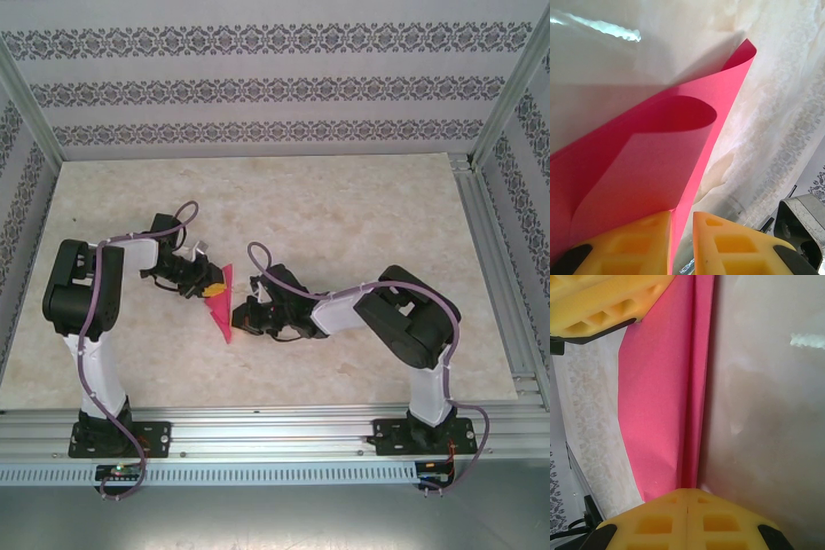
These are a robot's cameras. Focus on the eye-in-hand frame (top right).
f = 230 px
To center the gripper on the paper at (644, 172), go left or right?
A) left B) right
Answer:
A)
